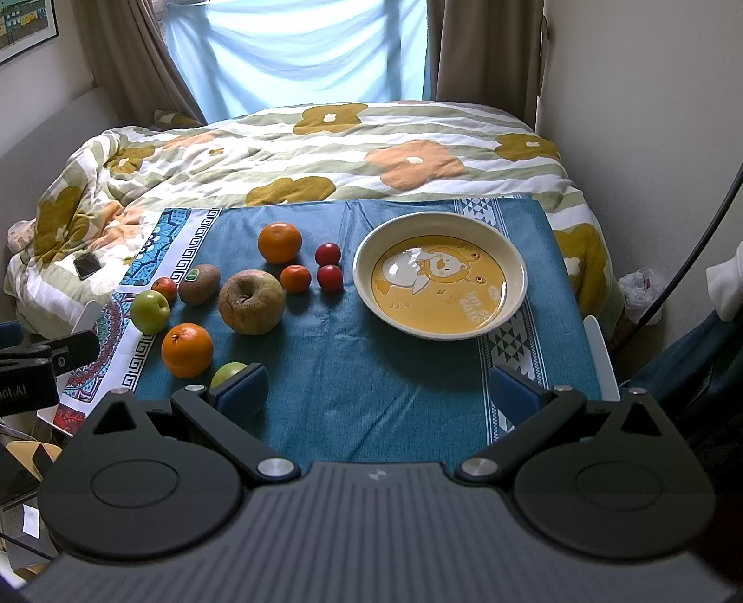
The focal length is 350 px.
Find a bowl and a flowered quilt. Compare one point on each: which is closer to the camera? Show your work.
Bowl: at (437, 275), depth ≈ 41.5 cm
Flowered quilt: at (406, 149), depth ≈ 101.7 cm
Compare the depths: 41.5 < 101.7
Answer: bowl
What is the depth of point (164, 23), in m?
1.121
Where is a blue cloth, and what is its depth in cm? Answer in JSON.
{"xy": [357, 390], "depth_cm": 32.5}
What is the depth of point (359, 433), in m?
0.295
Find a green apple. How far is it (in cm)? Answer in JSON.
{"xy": [151, 311], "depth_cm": 35.4}
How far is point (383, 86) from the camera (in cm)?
151.1
